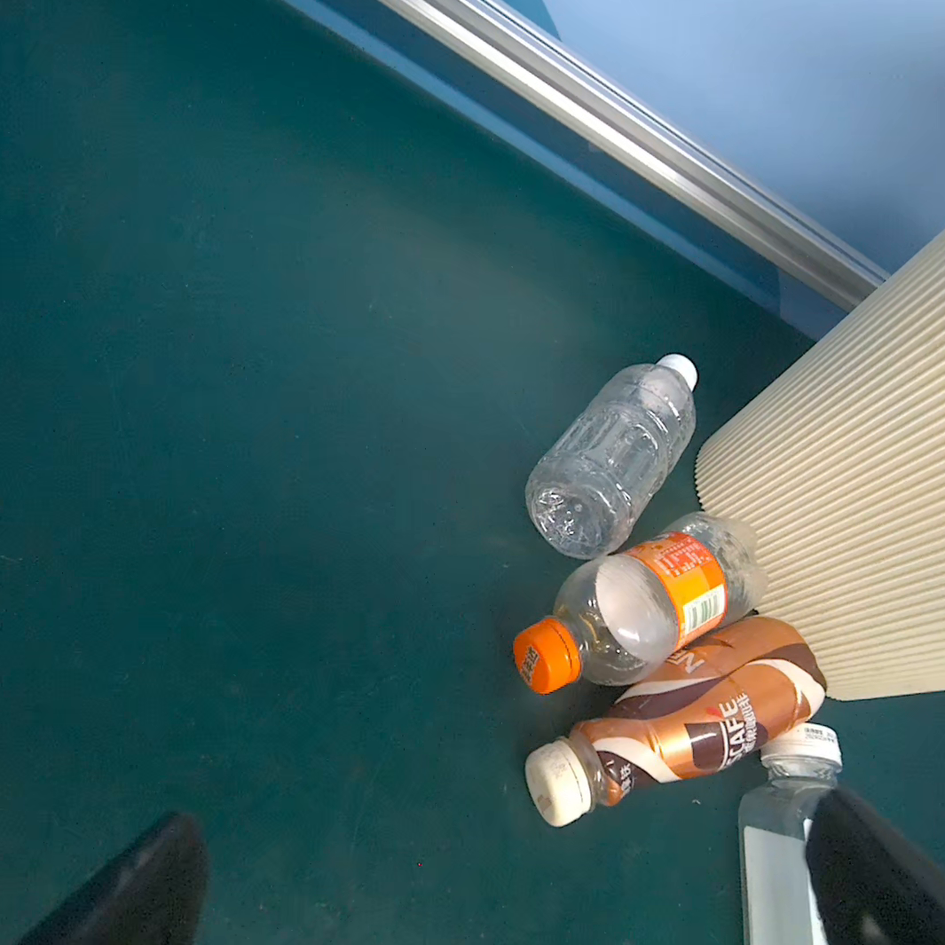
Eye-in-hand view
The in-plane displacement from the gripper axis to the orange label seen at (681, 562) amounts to 99 millimetres to the right and 87 millimetres down.
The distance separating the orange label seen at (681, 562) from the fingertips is 236 millimetres.
